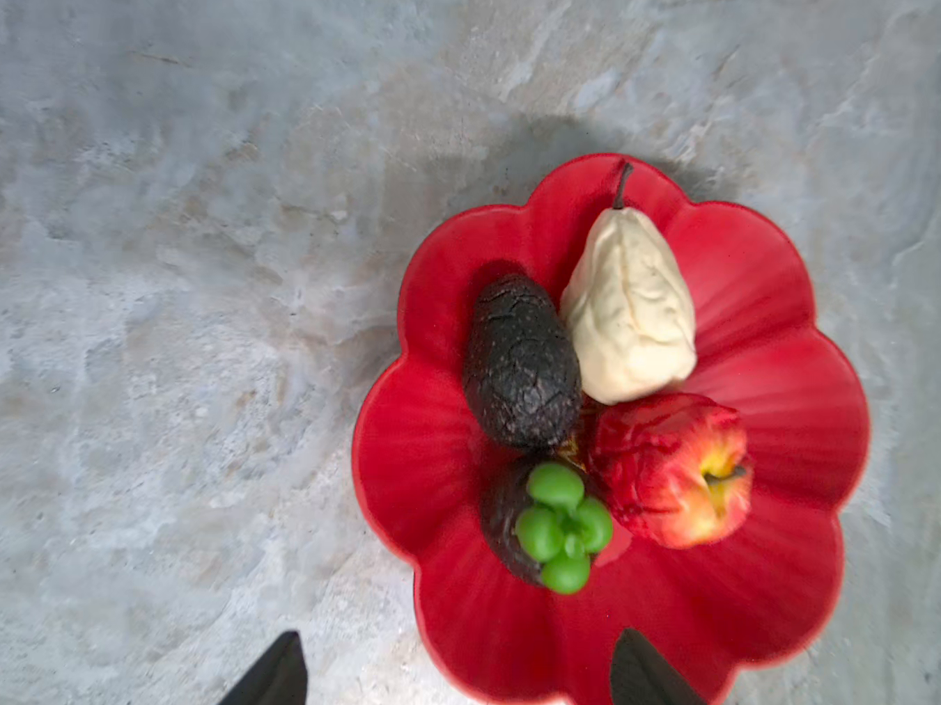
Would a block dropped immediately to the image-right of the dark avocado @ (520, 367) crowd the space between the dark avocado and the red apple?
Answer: yes
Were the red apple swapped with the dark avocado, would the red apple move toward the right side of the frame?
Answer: no
